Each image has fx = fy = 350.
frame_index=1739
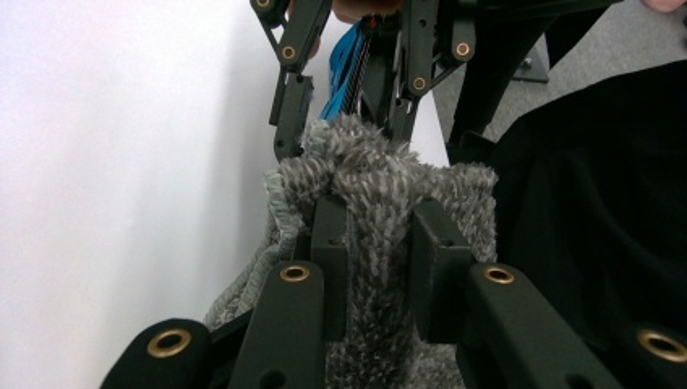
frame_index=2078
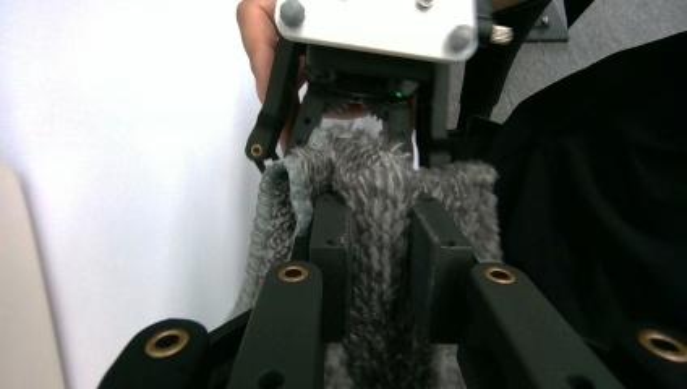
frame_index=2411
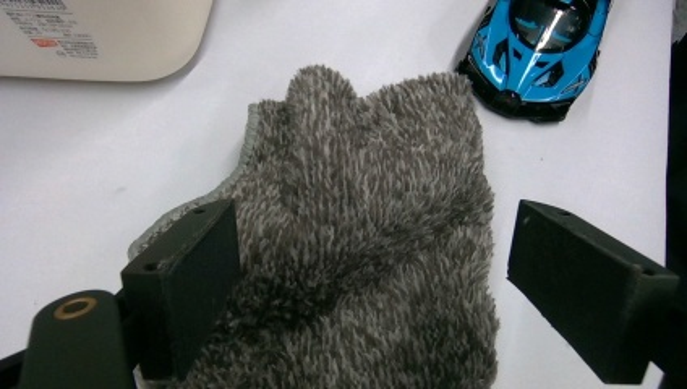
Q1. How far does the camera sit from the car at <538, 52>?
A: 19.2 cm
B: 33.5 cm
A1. A

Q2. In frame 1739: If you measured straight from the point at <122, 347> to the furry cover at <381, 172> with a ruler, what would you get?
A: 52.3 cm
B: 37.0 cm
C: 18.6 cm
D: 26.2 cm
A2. C

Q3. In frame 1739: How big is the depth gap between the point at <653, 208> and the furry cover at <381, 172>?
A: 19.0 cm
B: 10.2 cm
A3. A

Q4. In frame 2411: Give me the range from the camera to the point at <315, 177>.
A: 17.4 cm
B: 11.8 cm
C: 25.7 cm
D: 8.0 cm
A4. B

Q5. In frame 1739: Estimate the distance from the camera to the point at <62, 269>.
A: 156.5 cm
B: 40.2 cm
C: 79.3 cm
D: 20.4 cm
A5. D

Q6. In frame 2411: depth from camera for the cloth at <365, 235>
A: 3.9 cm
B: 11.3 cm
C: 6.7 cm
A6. B

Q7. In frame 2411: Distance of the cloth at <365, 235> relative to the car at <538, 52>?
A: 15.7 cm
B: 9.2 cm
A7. A

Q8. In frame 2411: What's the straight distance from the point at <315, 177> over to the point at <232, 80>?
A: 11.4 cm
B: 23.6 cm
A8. A

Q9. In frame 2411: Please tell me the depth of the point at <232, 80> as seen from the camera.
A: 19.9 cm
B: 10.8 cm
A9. A

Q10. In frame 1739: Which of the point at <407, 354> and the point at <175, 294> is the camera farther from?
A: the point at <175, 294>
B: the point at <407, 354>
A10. A

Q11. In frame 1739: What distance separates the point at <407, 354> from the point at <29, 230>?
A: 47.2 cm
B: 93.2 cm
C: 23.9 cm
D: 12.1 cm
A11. C

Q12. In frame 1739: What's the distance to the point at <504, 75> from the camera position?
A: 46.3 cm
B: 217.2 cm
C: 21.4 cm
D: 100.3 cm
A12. A

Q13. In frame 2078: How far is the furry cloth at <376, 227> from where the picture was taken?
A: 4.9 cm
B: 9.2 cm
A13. B

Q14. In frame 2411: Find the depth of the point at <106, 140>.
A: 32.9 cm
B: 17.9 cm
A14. B

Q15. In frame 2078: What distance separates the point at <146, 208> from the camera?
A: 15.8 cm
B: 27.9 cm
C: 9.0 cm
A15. B

